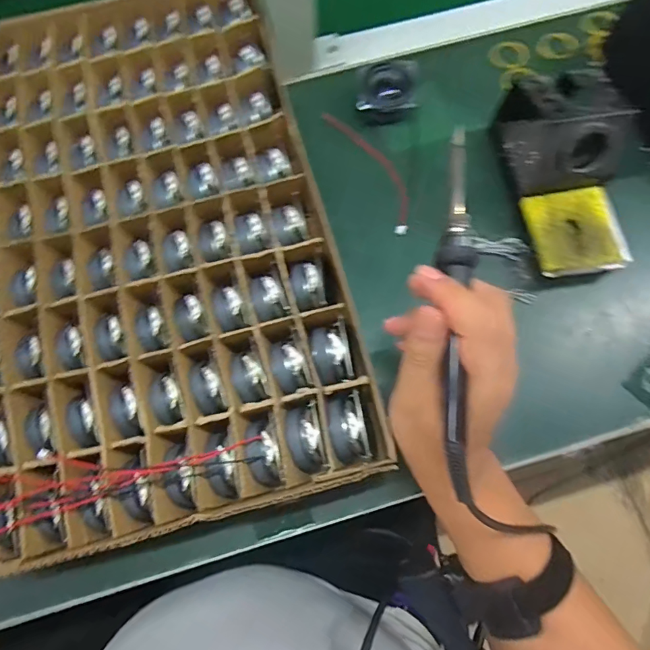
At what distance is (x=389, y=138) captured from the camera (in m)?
0.43

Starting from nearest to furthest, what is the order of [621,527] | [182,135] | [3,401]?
[3,401], [182,135], [621,527]

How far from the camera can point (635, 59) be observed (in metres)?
0.42

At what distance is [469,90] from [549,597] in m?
0.43

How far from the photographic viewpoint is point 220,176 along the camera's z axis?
1.176ft

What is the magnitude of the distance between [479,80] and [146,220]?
0.34m

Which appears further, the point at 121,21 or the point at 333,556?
the point at 333,556

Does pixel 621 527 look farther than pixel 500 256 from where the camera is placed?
Yes

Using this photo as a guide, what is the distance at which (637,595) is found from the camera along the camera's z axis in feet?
3.20

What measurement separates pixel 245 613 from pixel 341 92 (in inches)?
17.64

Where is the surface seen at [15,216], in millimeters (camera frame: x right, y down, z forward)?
(-230, -80, 331)

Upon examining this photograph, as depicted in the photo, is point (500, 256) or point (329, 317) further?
point (500, 256)

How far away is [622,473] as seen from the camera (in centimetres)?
101.2

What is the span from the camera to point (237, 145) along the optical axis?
35.9cm

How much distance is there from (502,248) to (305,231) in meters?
0.17

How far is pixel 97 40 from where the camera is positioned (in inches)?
15.33

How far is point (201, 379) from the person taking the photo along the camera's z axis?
0.31 meters

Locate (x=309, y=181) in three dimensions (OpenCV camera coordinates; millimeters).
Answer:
(-13, -109, 351)

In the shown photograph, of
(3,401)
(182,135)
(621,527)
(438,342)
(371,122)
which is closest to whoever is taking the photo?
(438,342)

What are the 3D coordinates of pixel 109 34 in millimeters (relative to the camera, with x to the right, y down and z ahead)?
(-184, -247, 390)

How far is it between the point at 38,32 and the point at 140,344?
280 mm

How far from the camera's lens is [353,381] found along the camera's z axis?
298 mm

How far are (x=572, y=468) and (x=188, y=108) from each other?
104.1 centimetres
